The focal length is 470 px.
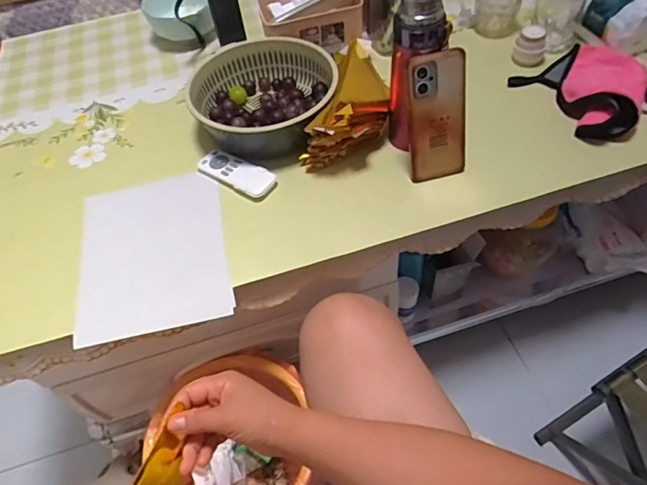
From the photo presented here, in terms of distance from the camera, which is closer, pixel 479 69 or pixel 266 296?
pixel 266 296

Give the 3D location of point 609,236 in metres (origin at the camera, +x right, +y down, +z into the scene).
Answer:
(0.564, -0.011, 0.932)

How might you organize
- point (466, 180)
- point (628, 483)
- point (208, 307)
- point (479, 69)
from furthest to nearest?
point (479, 69), point (628, 483), point (466, 180), point (208, 307)

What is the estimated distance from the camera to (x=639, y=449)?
0.723m

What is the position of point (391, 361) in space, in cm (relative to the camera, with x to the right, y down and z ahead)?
(7.3, 12.7, 50.2)

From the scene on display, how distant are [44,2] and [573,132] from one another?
1449 millimetres

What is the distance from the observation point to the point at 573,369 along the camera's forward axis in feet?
3.393

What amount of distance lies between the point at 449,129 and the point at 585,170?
270mm

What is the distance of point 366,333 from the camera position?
0.514 metres

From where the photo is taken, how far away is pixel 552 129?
28.91 inches

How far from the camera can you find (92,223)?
0.671 metres

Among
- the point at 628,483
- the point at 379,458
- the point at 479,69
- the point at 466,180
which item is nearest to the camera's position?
the point at 379,458

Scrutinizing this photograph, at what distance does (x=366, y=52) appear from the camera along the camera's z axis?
27.43 inches

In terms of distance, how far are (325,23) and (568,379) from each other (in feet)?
2.905

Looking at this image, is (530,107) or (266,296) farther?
(530,107)

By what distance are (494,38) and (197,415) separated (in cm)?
80.2

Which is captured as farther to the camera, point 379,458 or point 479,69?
point 479,69

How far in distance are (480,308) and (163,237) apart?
0.638 metres

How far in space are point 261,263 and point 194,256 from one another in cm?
9.1

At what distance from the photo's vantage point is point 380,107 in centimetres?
66.8

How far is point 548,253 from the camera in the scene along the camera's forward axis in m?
0.894

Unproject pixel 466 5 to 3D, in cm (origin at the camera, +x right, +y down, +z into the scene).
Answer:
(26.0, -43.1, 86.3)

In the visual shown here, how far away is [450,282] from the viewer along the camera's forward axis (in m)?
0.850
